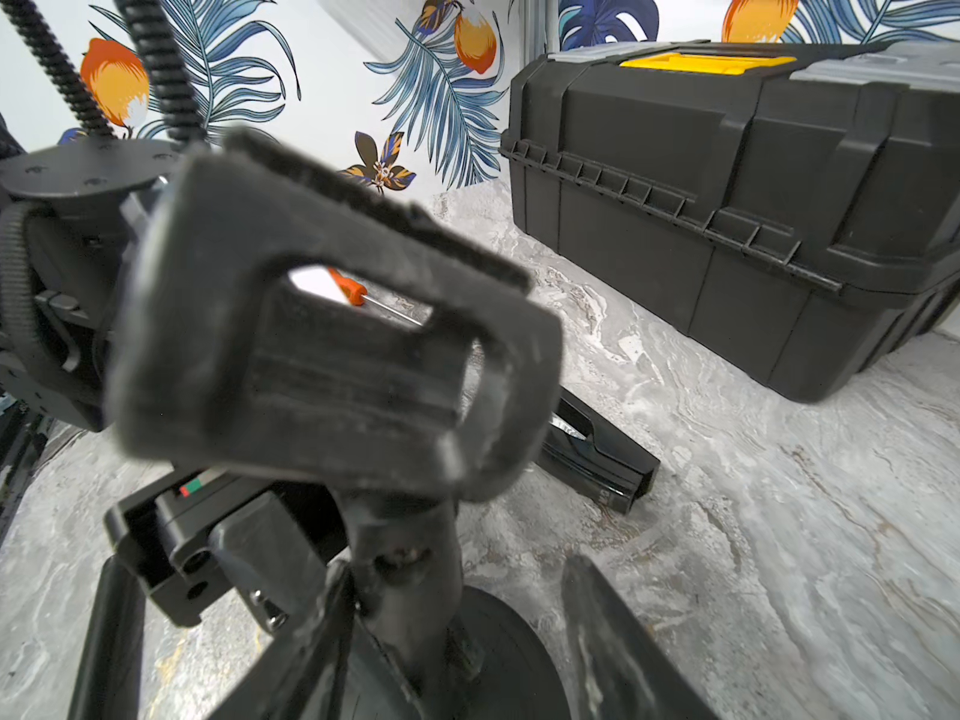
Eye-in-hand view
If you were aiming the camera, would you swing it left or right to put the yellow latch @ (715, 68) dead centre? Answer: Right.
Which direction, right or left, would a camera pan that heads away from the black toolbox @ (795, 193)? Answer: Left.
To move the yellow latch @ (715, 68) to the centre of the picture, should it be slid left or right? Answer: Left.
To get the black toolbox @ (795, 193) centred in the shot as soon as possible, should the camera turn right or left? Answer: Right.
